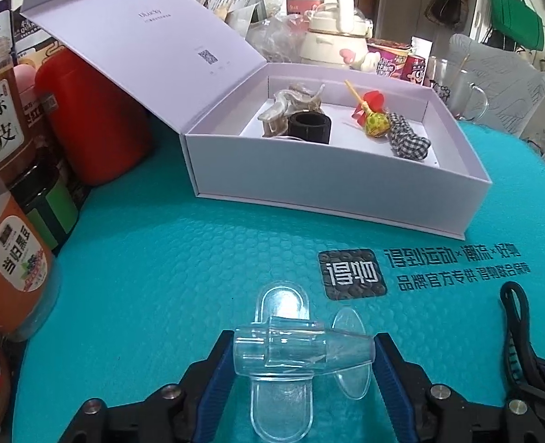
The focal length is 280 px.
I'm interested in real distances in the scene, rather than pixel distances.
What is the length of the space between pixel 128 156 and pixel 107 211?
0.217 ft

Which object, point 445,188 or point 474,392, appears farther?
point 445,188

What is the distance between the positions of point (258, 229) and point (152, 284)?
8.2 cm

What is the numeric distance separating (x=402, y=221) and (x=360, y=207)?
0.035 meters

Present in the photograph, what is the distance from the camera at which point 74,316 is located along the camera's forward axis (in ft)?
0.491

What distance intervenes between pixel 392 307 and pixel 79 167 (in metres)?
0.312

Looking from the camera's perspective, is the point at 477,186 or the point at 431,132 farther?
the point at 431,132

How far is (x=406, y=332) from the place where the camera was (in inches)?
5.34

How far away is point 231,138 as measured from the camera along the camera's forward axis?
0.603 feet

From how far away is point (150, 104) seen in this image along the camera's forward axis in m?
0.178

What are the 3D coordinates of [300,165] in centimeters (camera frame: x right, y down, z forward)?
(1.8, -3.8, 18.6)

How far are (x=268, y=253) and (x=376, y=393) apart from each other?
0.354ft

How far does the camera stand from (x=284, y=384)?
111 mm

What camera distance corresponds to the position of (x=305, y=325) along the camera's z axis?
108 mm

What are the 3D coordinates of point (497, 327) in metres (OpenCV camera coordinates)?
(0.146, 0.064, 0.130)

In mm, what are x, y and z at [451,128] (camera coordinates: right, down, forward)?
(174, -101, 230)

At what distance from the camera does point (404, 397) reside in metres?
0.065

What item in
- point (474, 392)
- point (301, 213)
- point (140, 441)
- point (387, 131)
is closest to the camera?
point (140, 441)

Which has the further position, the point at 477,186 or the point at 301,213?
the point at 301,213

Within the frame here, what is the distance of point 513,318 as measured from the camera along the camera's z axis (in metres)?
0.122

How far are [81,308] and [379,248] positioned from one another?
212mm

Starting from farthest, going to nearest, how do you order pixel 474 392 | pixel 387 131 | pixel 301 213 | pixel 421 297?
pixel 387 131
pixel 301 213
pixel 421 297
pixel 474 392

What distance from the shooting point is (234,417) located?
0.108 meters
